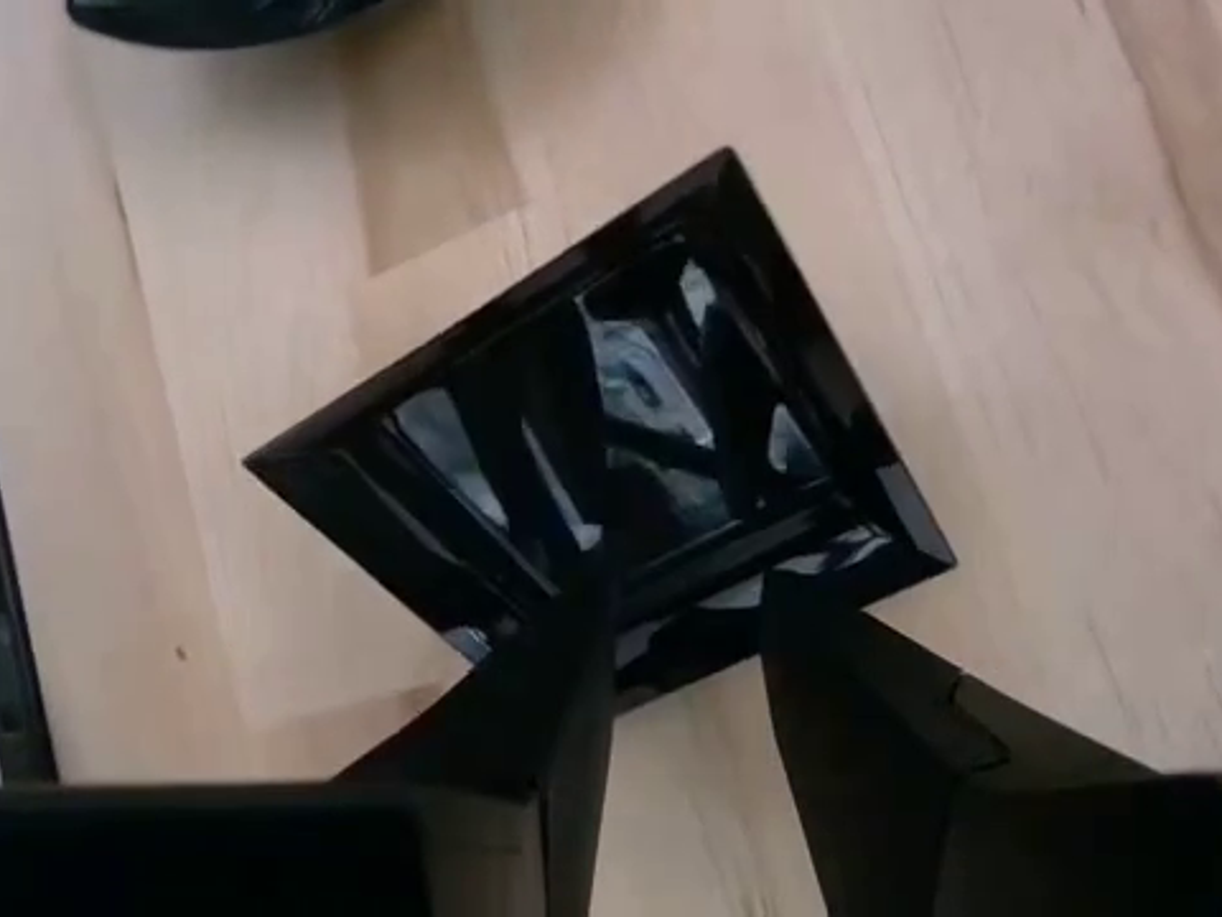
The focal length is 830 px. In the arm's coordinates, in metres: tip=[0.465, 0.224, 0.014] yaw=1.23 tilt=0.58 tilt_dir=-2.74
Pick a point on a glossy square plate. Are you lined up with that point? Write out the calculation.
Glossy square plate: pixel (604, 447)
Going straight down, the gripper lands at: (700, 598)
Error right in the image ≈ -0.007 m
Error up in the image ≈ 0.019 m
Image right, in the arm's axes = (cos(yaw), sin(yaw)) = (cos(1.23), sin(1.23)) = (0.334, 0.942)
Image up, in the arm's axes = (-sin(yaw), cos(yaw)) = (-0.942, 0.334)
Move = error right × image right + error up × image up = -0.007 × (0.334, 0.942) + 0.019 × (-0.942, 0.334) = (-0.020, 0.000) m
New position = tip + move = (0.465, 0.224) + (-0.020, 0.000) = (0.445, 0.224) m
Length of the move = √((-0.020)² + 0.000²) = 0.02000 m
Lined up (within 0.02 m)? 0.02000 ≥ 0.02, so no
